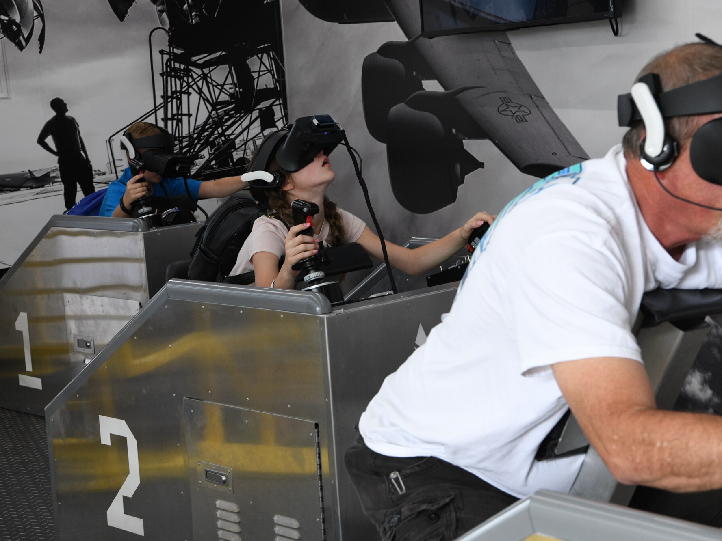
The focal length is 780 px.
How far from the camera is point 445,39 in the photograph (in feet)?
12.5

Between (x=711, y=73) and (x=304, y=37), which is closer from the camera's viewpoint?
(x=711, y=73)

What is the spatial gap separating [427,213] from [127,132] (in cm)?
158

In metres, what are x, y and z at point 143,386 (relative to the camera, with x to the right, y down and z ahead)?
(-0.62, 0.33, 2.25)

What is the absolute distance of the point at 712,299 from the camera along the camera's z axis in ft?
3.49

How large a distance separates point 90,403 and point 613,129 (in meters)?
2.14

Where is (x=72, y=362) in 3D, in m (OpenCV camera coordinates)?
(-1.37, 0.44, 3.76)

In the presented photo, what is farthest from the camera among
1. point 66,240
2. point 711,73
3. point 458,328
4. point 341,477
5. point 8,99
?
point 8,99

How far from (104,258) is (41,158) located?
190 centimetres

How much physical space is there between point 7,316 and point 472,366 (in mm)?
3553

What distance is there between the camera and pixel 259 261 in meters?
2.44

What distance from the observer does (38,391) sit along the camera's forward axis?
401cm

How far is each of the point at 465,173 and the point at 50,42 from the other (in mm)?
2851

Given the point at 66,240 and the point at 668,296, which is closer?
the point at 668,296

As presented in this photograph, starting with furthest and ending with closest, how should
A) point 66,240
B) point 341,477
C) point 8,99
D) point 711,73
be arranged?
point 8,99 → point 66,240 → point 341,477 → point 711,73

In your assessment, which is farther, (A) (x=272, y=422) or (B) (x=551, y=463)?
(A) (x=272, y=422)

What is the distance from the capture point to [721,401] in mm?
2831

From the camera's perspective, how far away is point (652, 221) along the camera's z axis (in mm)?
1041

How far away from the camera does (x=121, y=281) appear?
3.38 m

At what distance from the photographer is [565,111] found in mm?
3240

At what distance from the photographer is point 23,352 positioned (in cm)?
405

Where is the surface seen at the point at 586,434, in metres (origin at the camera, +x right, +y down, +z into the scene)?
(0.27, 0.20, 0.94)

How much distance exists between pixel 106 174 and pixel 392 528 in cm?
438
